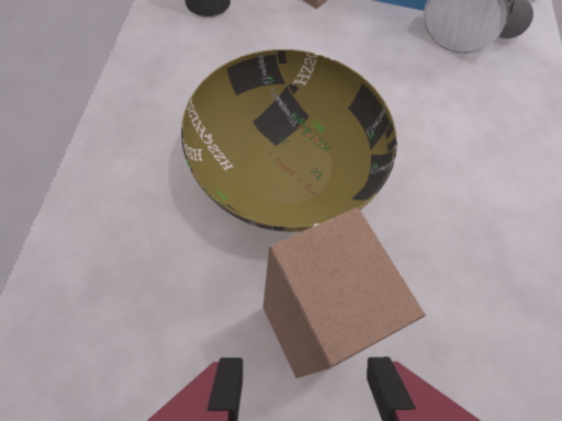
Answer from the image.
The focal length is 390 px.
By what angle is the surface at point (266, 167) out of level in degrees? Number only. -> 0
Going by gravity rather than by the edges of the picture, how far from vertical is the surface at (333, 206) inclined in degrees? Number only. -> 51
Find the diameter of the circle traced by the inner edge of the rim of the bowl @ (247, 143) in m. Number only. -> 0.176
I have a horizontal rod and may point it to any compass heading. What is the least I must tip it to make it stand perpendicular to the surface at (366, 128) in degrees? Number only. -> 39
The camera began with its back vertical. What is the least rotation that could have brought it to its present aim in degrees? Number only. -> 65
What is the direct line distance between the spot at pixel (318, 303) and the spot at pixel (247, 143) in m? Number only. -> 0.237
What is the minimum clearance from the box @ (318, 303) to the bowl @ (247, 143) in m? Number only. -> 0.028
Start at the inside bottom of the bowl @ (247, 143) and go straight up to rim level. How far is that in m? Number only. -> 0.054
